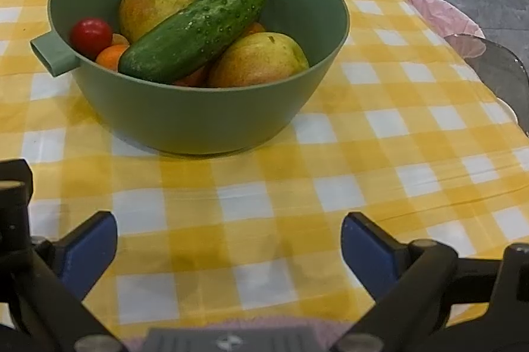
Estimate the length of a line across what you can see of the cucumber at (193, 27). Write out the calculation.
Real size: about 3.6 cm
Edges: (182, 9), (214, 60)
Size in pixels = sqrt((214 - 182)^2 + (60 - 9)^2) = 60 px
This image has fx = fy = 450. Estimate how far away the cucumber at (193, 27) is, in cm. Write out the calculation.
Distance = focal length * real size / size in pixels = 450 * 3.6 / 60 = 27.0 cm
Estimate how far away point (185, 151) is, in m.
0.26
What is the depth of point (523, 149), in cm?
30.2
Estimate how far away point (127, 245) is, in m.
0.22
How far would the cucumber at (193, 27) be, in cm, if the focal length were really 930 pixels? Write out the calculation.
Distance = focal length * real size / size in pixels = 930 * 3.6 / 60 = 55.8 cm
